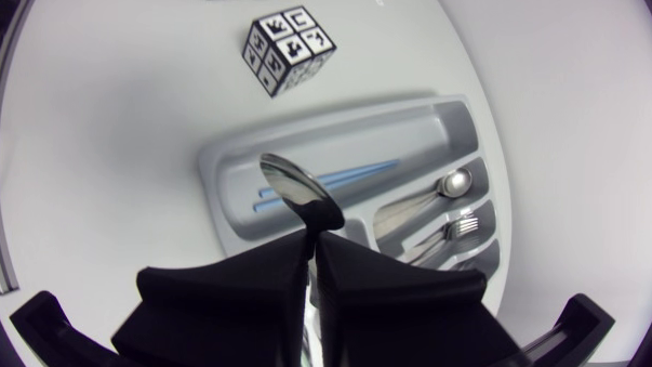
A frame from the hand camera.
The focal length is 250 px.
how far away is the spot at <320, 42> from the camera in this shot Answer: It's 20.1 centimetres away.
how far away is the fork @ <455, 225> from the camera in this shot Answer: It's 32.7 centimetres away.
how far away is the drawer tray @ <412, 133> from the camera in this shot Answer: It's 32.0 centimetres away.
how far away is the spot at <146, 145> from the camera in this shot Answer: It's 17.9 centimetres away.
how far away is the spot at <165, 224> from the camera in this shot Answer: It's 18.2 centimetres away.
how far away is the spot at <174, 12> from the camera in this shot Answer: It's 19.1 centimetres away.
